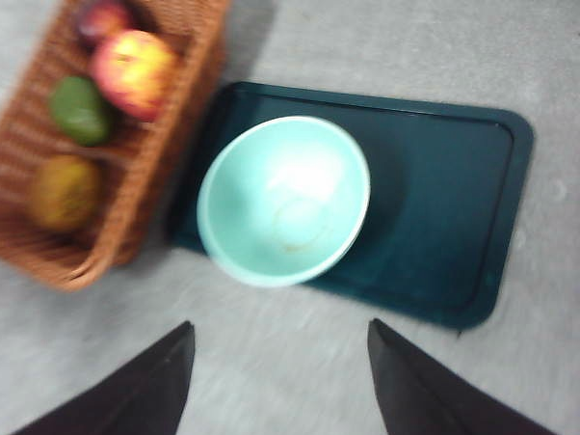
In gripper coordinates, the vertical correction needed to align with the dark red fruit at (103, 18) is 10.8 centimeters up.
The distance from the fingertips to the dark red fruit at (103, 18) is 39.1 centimeters.
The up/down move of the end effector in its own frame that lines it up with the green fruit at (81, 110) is 3.2 centimeters up.
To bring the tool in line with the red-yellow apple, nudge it left.
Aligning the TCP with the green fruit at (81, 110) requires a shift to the left.
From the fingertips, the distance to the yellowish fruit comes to 30.9 centimeters.
